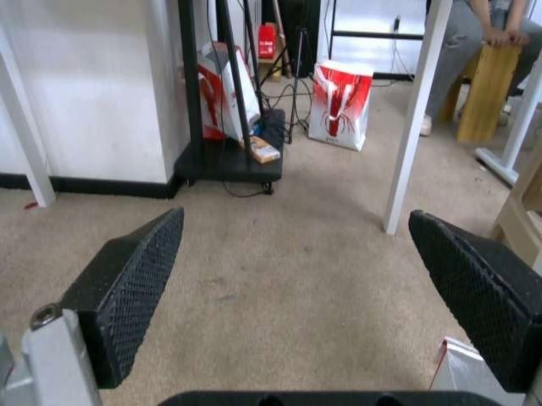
Which object lies further away from the lens, pixel (177, 38) or pixel (462, 135)?
A. pixel (177, 38)
B. pixel (462, 135)
B.
Estimate depth: pixel (361, 312).
A. 10 feet
B. 21 feet
C. 2 feet
D. 5 feet
C.
What's nearer the camera in this picture, pixel (86, 342) or pixel (464, 111)?
A. pixel (86, 342)
B. pixel (464, 111)
A.
